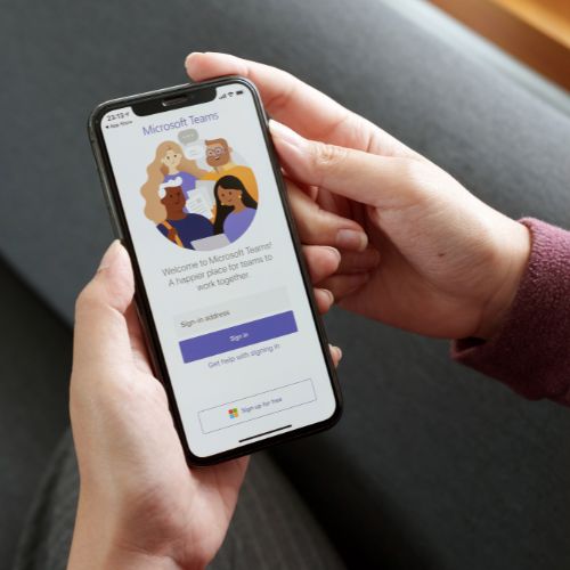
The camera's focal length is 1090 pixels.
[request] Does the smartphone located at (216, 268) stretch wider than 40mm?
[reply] yep
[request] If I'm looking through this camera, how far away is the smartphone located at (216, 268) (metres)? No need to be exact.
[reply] 0.41m
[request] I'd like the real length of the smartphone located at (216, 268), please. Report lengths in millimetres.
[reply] 139mm
